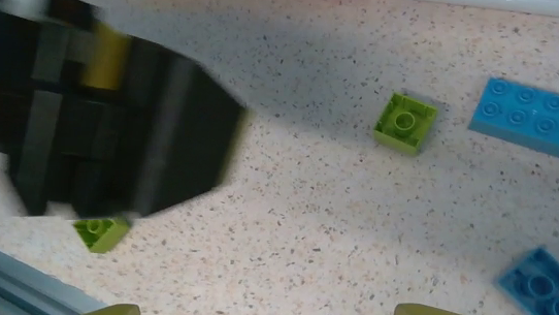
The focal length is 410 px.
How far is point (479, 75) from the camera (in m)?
0.284
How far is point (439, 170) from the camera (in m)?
0.276
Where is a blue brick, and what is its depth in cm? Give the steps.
Location: (537, 119)
Edges: (524, 145), (542, 90)
Apparent span = sqrt((542 - 524)^2 + (145 - 90)^2) = 58 px
Physical span ≈ 3.5 cm
Depth = focal length * physical span / apparent span = 410 * 3.5 / 58 = 24.7 cm
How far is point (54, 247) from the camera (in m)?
0.360
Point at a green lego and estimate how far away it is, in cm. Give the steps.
Location: (404, 124)
Edges: (392, 148), (415, 99)
Apparent span = sqrt((415 - 392)^2 + (148 - 99)^2) = 54 px
Physical span ≈ 3.6 cm
Depth = focal length * physical span / apparent span = 410 * 3.6 / 54 = 27.3 cm
